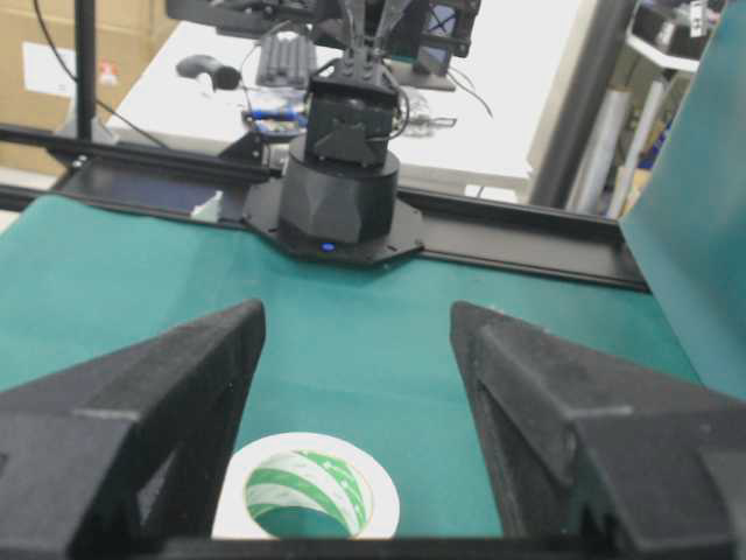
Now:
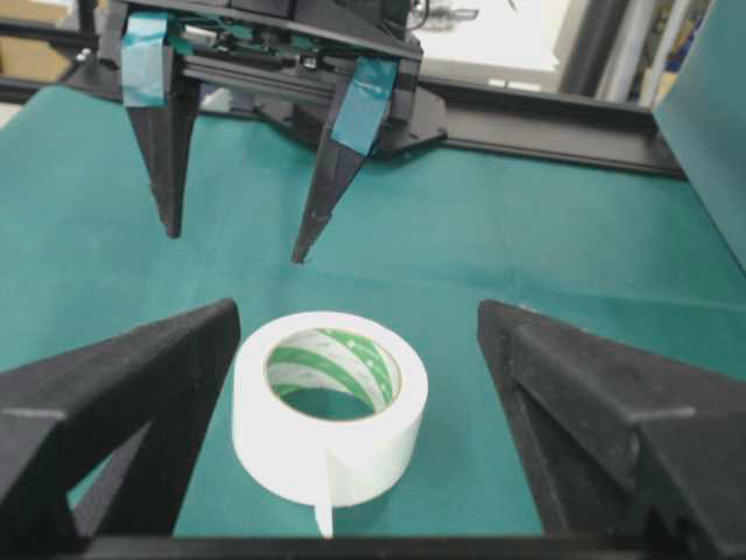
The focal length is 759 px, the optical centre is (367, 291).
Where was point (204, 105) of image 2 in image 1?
[194, 216]
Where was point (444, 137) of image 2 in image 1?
[421, 248]
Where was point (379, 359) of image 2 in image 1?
[353, 481]
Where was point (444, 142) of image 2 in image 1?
[421, 254]
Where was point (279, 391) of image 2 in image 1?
[257, 510]
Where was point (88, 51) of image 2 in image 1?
[84, 158]
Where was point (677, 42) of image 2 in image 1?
[649, 142]
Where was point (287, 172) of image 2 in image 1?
[271, 283]
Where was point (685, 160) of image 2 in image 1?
[649, 273]
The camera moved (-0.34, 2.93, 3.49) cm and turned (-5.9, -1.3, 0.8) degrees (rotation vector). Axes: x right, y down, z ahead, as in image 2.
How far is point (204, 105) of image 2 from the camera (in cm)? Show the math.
Match in image 1: (194, 216)
Lens distortion: small
With the camera's turn undone = (194, 216) rotated by (5.9, 1.3, -0.8) degrees = (208, 139)
Shift in y = 139 - 105 = 34 px
Pixels from centre = 139 - 291 = -152 px
Depth = (focal length × move down - pixels from centre × move ahead) / shift = (759 × 2.93 - (-152) × 3.49) / 34 = (2223.87 - (-530.48)) / 34 = 2754.35 / 34 = 81.0 cm
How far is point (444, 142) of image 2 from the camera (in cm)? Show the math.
Match in image 1: (421, 254)
Lens distortion: small
With the camera's turn undone = (421, 254) rotated by (5.9, 1.3, -0.8) degrees = (438, 174)
Shift in y = 174 - 142 = 32 px
Pixels from centre = 174 - 291 = -117 px
Depth = (focal length × move down - pixels from centre × move ahead) / shift = (759 × 2.93 - (-117) × 3.49) / 32 = (2223.87 - (-408.33)) / 32 = 2632.2 / 32 = 82.3 cm
